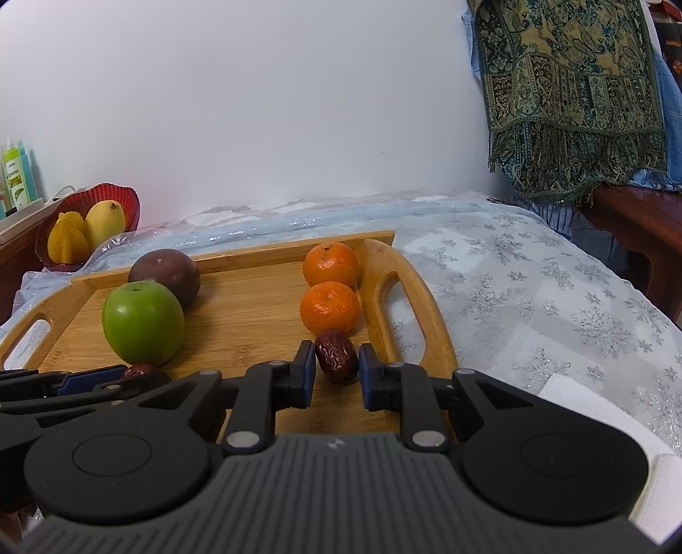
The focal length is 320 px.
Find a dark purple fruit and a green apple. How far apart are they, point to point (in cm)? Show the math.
Dark purple fruit: at (337, 356), depth ≈ 14.5 cm
Green apple: at (143, 320), depth ≈ 16.3 cm
Gap across the image ≈ 11.6 cm
Depth gap = 16.3 − 14.5 = 1.8 cm
Total distance = √(gap across the image² + depth gap²) = √(11.6² + 1.8²) = 11.7 cm
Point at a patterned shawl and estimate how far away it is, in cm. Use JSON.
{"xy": [571, 91], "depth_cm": 43.2}
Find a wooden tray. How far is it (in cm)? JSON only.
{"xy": [242, 320], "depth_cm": 22.5}
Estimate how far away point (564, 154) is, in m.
0.472
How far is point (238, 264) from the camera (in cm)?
29.3
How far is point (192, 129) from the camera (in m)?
0.558
